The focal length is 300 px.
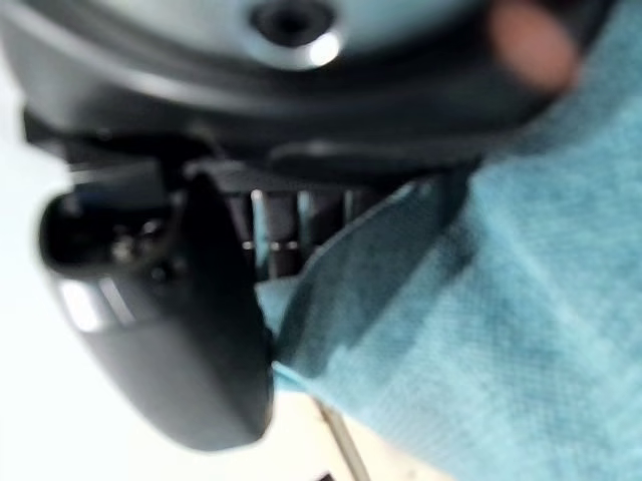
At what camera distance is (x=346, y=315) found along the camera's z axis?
0.088 m

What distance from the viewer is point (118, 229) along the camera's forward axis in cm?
6.1

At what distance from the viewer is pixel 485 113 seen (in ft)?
0.180

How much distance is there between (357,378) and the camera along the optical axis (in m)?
0.085

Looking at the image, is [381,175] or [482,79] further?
[381,175]

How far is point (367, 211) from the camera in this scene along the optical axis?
0.093 metres

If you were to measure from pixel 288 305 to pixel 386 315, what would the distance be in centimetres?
3.4

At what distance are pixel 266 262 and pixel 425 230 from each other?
69mm

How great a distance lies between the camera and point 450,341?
0.071m

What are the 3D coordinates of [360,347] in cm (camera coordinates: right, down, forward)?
(1.1, 2.7, 8.5)

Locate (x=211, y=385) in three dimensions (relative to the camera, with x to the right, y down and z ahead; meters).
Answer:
(-0.027, 0.034, 0.076)

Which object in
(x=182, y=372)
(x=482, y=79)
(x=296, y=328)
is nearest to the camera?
(x=482, y=79)

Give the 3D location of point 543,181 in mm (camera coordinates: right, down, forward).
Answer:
(47, -15, 65)

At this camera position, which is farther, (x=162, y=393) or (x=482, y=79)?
(x=162, y=393)

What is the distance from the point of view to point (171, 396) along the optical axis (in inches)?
2.95

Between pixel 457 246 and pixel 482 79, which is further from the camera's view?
pixel 457 246

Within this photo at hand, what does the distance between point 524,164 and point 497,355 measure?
42 millimetres

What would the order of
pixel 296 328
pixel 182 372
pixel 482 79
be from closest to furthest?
pixel 482 79, pixel 182 372, pixel 296 328

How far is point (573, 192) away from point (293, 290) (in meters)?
0.077

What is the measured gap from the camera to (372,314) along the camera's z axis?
0.275 ft

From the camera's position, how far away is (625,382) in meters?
0.054

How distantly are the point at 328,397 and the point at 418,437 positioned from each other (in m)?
0.027

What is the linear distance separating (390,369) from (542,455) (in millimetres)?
35
